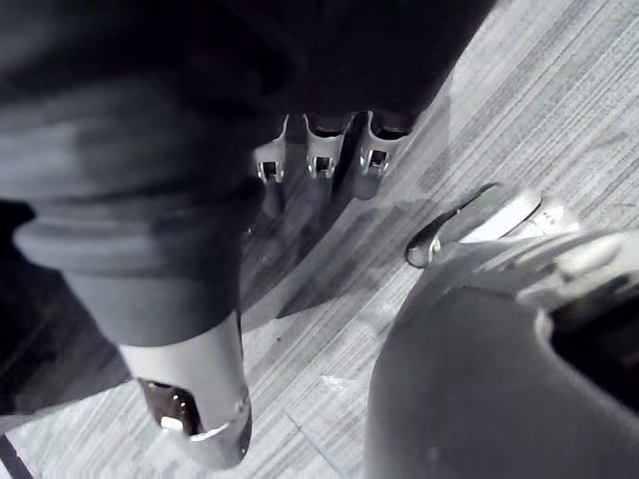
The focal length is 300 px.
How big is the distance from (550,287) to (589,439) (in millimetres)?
82

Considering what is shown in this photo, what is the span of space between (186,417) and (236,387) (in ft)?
0.043

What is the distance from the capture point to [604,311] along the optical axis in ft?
0.424

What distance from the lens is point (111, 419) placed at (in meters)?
0.939

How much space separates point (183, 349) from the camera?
0.066 metres

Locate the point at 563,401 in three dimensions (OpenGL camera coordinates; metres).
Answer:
(0.073, -0.044, -0.087)

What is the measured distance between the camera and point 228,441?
8.1 centimetres

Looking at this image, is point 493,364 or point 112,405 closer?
point 493,364

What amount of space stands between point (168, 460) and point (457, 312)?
1019 mm

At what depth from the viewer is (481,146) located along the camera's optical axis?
0.529 metres

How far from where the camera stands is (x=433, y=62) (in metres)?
0.065

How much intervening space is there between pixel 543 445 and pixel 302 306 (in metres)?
0.598

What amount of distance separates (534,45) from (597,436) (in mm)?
645

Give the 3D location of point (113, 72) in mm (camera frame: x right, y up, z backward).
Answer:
(-24, 22, -36)

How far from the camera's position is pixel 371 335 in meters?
0.615

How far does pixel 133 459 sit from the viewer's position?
909 millimetres

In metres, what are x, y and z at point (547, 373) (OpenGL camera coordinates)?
(0.076, -0.039, -0.097)

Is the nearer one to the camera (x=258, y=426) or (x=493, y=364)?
(x=493, y=364)

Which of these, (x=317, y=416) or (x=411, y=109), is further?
(x=317, y=416)

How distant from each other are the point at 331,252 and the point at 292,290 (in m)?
0.128

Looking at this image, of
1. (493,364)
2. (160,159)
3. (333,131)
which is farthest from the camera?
(333,131)

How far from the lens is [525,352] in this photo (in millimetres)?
108

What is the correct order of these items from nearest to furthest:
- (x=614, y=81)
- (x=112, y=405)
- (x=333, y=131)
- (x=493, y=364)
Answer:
(x=493, y=364)
(x=333, y=131)
(x=614, y=81)
(x=112, y=405)
